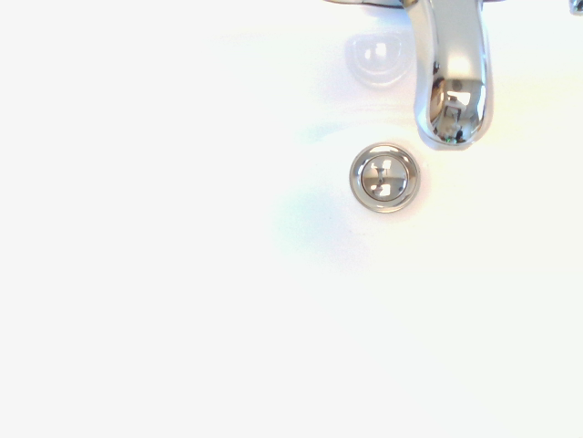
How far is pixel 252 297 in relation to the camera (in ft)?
1.52

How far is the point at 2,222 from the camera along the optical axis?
0.47m

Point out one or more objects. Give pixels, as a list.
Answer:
- spout (452, 81)
- drain (384, 176)

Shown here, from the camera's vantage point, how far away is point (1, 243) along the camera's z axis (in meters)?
0.47
